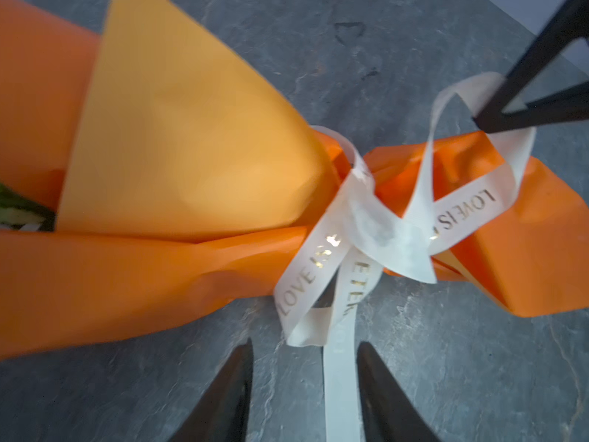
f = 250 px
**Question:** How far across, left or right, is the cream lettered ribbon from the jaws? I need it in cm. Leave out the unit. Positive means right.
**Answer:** 3.1

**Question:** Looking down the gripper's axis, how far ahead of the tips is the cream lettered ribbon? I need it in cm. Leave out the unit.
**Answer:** 4.5

